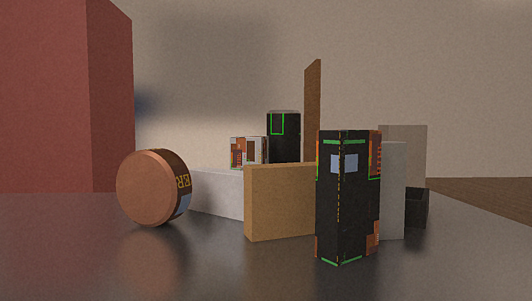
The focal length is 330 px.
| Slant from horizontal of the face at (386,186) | 90° |
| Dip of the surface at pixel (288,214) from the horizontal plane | 90° |
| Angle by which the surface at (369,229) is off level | 90° |
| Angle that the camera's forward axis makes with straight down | 85° |
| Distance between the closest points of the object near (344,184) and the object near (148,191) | 14.9 cm |
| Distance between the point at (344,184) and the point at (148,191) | 21.0 cm |
